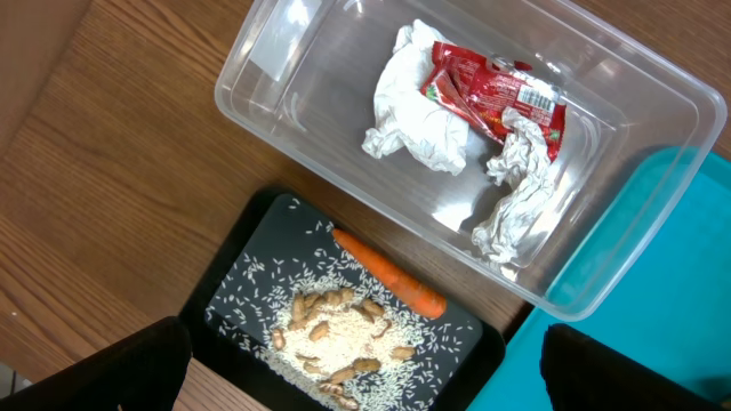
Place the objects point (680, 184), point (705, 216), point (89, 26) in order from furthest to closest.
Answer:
point (89, 26) → point (705, 216) → point (680, 184)

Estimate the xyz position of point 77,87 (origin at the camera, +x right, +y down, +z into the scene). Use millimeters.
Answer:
(-300, -124, 380)

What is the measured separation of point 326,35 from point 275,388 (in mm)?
359

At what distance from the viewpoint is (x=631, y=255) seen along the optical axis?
0.251 metres

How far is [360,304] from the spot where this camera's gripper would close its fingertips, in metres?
0.284

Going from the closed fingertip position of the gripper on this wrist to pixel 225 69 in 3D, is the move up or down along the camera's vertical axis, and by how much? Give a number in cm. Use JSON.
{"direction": "up", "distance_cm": 13.3}

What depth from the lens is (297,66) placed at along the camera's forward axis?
1.154 feet

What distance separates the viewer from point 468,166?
0.355 meters

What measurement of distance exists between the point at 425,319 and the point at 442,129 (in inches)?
7.28

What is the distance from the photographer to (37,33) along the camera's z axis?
360mm

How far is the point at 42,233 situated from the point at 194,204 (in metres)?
0.174

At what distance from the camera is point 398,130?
0.324 metres

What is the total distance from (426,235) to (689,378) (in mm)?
304

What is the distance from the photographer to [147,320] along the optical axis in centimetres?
39.0

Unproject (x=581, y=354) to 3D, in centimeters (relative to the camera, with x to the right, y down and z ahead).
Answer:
(4.6, 3.2, 7.9)

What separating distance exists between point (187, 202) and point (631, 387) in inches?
15.46

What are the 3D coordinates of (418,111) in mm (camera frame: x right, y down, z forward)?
(45, -84, 324)

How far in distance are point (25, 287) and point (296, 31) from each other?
0.398 metres

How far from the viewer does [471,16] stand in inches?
13.31

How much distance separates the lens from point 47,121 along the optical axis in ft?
1.262

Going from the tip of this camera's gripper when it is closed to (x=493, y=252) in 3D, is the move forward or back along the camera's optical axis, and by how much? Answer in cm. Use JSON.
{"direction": "forward", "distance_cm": 22.3}

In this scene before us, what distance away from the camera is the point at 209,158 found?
37.6cm

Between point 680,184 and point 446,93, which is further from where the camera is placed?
point 446,93

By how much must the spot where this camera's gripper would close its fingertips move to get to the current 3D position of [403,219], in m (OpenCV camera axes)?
(0.031, -0.023, 0.206)

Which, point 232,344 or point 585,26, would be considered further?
point 232,344

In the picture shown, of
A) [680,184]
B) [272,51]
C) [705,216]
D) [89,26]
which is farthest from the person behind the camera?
[89,26]
